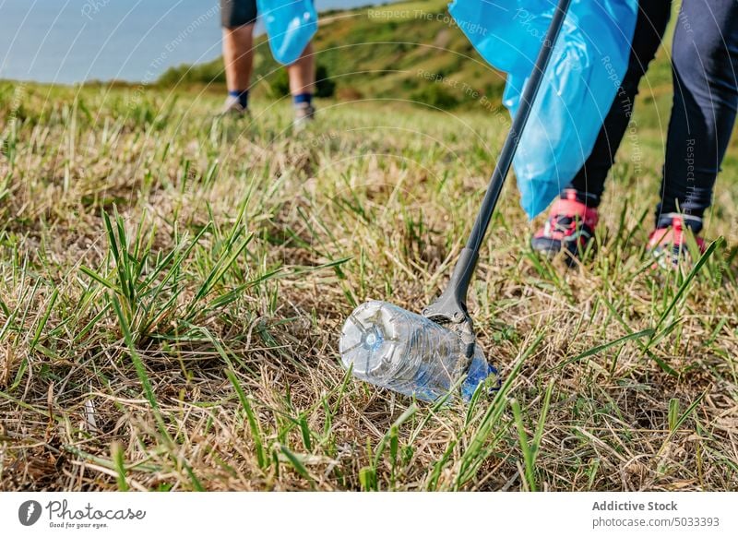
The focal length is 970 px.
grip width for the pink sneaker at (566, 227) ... 0.09 metres
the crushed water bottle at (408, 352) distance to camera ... 1.35 metres
